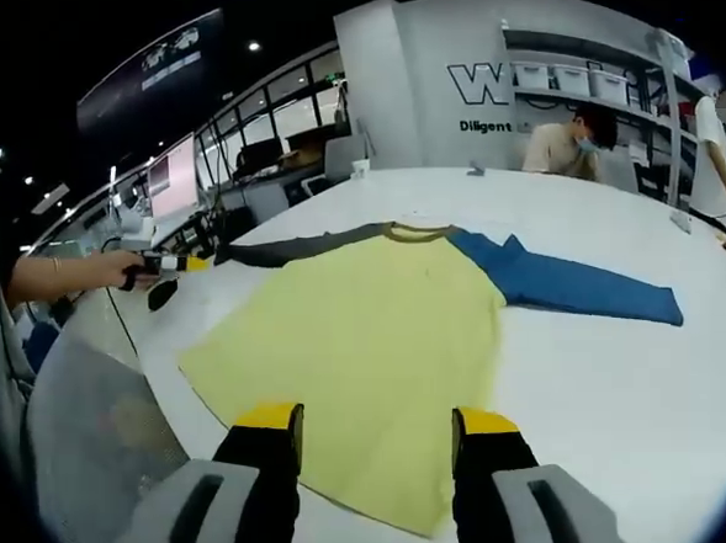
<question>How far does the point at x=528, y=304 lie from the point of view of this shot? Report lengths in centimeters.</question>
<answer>Approximately 26.4 centimetres.</answer>
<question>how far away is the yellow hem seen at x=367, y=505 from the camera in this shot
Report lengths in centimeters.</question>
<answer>Approximately 12.5 centimetres.</answer>
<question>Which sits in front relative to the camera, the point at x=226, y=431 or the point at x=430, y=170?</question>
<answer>The point at x=226, y=431.</answer>
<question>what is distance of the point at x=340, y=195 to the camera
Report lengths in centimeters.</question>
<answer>Approximately 88.4 centimetres.</answer>
